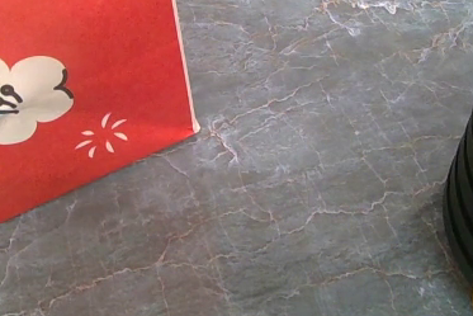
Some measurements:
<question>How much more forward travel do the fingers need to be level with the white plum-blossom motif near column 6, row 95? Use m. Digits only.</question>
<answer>0.057</answer>
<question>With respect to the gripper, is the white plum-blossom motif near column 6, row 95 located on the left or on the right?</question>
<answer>left</answer>
